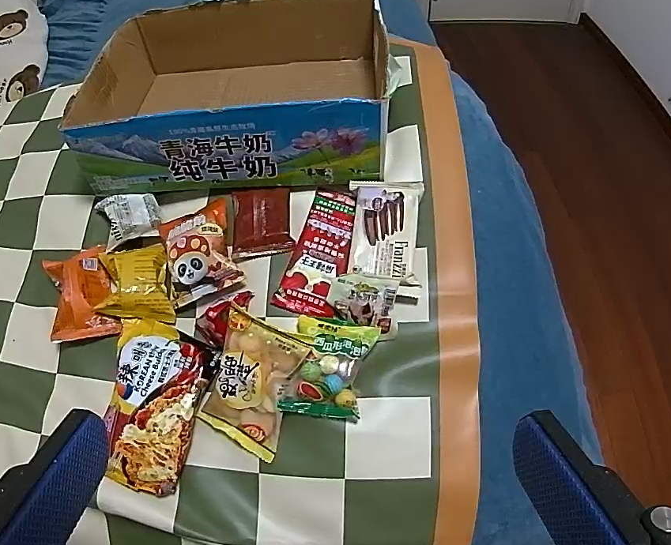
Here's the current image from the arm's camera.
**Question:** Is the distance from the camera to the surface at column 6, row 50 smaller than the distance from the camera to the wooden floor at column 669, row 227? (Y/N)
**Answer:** Y

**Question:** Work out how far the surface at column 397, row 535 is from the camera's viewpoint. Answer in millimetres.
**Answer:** 387 mm

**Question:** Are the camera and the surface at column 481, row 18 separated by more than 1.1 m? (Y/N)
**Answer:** Y

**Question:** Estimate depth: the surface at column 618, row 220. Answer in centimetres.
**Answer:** 146.2 cm

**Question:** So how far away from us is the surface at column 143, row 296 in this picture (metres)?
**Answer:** 0.448 m

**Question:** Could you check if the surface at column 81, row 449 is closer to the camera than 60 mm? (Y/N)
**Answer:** N

